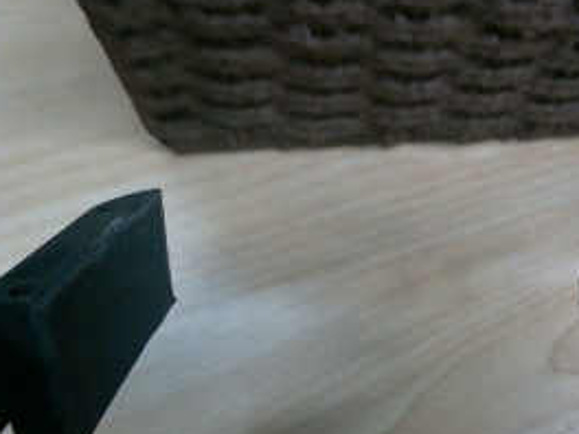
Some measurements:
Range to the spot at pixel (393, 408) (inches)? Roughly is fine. The camera is 5 inches from the spot at pixel (393, 408).
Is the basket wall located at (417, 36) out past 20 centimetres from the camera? Nope
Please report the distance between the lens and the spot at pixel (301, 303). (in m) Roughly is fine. Estimated at 0.15 metres.
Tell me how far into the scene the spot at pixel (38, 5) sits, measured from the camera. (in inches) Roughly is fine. 9 inches, roughly.
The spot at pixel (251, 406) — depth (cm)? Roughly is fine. Close to 13 centimetres.
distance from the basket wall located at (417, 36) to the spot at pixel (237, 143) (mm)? Looks like 72 millimetres.
